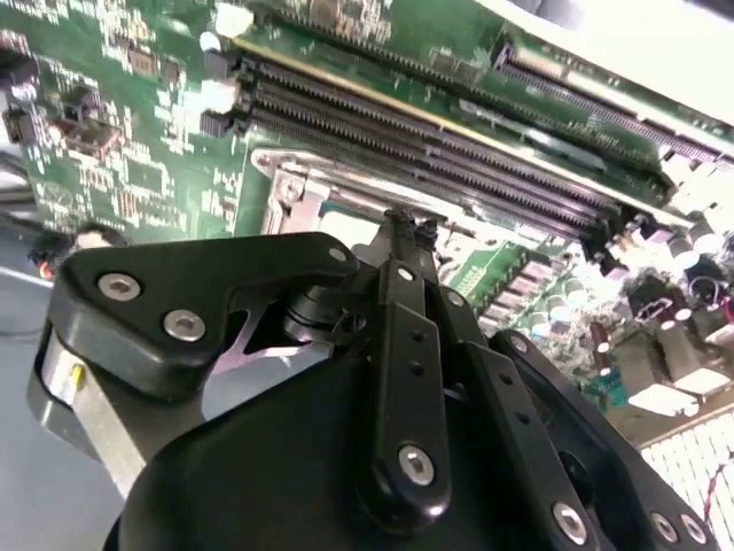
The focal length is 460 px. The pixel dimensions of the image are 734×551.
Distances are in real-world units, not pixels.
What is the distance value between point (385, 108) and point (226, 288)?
87 millimetres

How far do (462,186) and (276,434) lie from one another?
4.78 inches

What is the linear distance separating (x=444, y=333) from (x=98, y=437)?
0.07 meters

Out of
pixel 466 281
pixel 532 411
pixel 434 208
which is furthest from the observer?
pixel 466 281

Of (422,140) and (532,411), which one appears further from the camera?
(422,140)

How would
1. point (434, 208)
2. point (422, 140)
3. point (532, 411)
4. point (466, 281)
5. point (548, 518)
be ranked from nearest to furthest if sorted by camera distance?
point (548, 518)
point (532, 411)
point (422, 140)
point (434, 208)
point (466, 281)

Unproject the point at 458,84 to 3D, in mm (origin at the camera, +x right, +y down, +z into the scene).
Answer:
(28, -58, 139)

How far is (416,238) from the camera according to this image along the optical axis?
0.504 feet

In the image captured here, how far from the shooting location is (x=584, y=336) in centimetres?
21.9

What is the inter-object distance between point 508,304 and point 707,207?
8.1cm

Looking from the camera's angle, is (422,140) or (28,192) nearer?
(422,140)

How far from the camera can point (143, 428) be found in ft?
0.22

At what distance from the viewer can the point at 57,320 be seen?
71 millimetres

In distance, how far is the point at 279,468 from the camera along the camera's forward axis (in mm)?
61

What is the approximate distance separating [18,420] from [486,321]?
0.21 metres

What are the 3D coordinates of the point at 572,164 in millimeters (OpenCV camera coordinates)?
(58, -30, 126)

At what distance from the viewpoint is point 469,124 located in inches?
4.65

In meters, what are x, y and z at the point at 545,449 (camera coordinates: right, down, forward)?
(0.031, 0.030, 0.077)

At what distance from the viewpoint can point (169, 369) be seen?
67 mm

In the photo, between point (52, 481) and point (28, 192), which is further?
point (28, 192)

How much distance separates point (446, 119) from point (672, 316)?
0.14 m

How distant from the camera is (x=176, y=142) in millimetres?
169

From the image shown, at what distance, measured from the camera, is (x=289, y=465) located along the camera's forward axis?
0.06 meters
